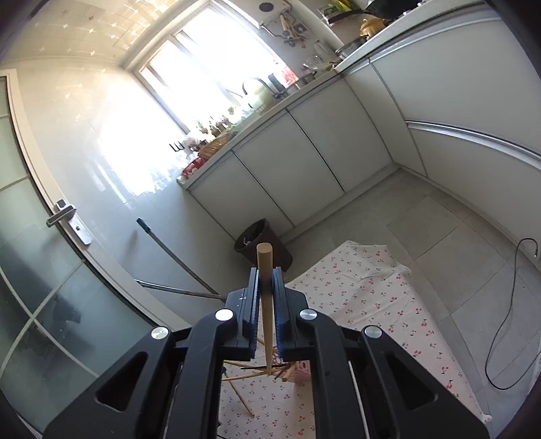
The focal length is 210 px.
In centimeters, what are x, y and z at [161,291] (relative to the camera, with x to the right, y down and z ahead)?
(-41.8, 27.3, 72.3)

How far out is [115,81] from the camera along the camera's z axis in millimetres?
1078

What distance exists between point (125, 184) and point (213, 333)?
1.061 metres

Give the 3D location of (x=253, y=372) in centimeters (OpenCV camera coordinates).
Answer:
(-3.7, 42.2, 47.7)

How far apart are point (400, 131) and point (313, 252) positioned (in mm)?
836

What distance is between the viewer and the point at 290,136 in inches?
44.05

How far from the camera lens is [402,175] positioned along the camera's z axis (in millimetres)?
1116

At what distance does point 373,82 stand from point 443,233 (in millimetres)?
730

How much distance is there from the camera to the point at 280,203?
1.318 metres

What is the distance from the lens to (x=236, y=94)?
4.825ft

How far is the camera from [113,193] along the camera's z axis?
2.461 feet

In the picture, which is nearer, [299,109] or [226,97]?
[299,109]

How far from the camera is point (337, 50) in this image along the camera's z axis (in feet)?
2.648

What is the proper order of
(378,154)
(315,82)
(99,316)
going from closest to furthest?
(99,316) → (315,82) → (378,154)

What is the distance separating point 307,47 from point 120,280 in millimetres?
1913

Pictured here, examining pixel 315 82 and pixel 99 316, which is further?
pixel 315 82

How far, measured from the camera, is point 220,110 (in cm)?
161.0
